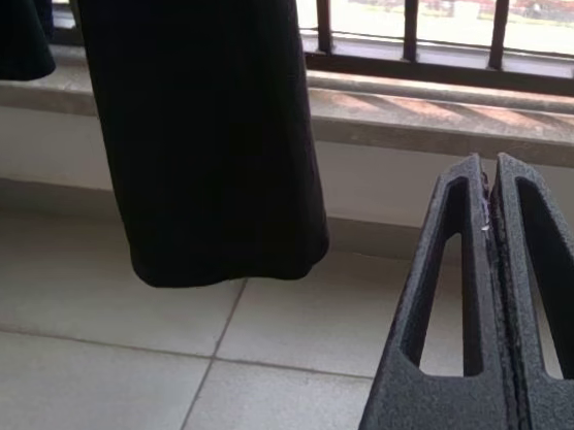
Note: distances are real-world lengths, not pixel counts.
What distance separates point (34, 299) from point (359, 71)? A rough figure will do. 59 cm.
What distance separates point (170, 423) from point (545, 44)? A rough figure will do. 74 cm.
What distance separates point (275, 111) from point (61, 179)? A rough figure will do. 91 cm.
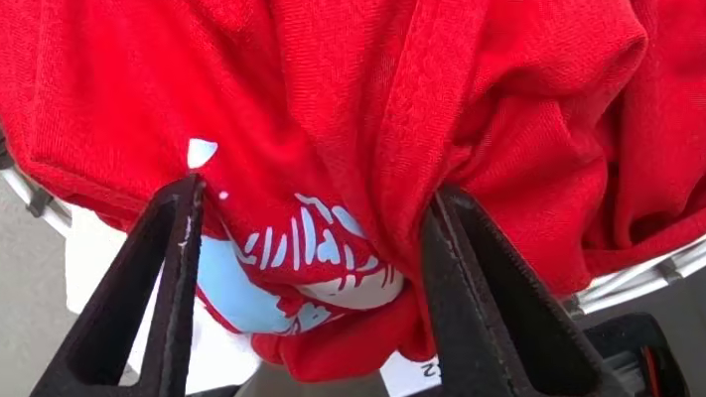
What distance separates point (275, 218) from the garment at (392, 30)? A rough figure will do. 5 cm.
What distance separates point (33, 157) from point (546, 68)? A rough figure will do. 11 cm.
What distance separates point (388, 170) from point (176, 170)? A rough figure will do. 5 cm.
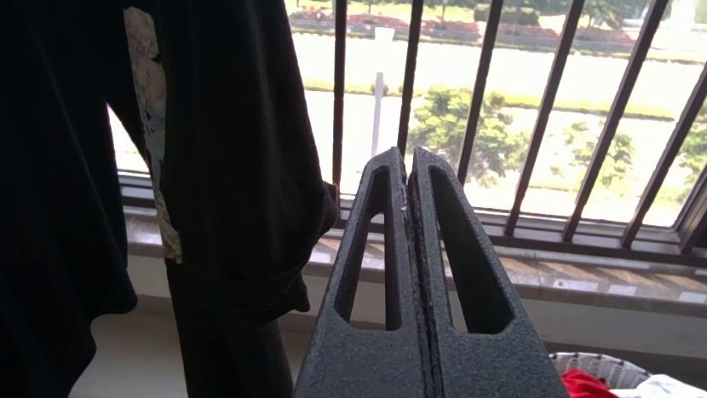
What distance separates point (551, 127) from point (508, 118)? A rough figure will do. 9 cm.
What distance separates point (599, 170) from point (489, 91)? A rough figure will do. 27 cm.
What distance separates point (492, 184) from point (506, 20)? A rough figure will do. 37 cm.
